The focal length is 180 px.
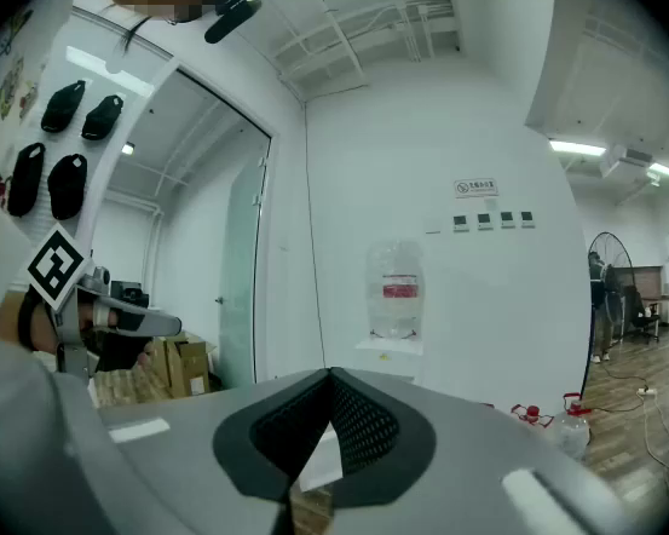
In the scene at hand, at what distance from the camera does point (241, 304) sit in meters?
1.288

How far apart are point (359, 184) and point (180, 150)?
321.0 centimetres

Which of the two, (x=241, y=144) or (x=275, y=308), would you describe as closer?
(x=275, y=308)

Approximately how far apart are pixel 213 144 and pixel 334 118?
2.257 meters

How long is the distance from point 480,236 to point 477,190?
0.280 meters

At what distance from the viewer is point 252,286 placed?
111.1cm

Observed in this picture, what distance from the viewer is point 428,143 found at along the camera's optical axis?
40.55 inches

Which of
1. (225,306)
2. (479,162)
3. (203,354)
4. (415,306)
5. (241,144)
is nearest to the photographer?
(415,306)

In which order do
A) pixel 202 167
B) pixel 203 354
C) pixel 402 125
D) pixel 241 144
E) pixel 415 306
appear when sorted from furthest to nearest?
pixel 202 167 > pixel 241 144 > pixel 203 354 > pixel 402 125 > pixel 415 306

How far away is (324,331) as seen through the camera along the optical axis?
115.7cm

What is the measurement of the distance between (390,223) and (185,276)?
2904 mm

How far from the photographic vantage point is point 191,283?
2175 millimetres

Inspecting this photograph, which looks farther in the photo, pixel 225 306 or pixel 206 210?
pixel 206 210

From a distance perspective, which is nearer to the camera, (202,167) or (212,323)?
(212,323)

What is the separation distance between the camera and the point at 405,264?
772 millimetres

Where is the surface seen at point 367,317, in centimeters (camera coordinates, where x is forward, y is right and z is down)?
(104.9, 19.5, 29.8)

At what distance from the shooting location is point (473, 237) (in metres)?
0.854

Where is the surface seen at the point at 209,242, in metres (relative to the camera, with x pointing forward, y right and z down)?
(2.055, -1.582, -0.335)

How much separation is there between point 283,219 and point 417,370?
4.253ft

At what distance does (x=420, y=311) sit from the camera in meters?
0.792

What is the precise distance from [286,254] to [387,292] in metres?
0.855

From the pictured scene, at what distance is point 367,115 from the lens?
1.285 meters

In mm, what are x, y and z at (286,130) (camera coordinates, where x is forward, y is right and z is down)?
(1447, -436, -1270)
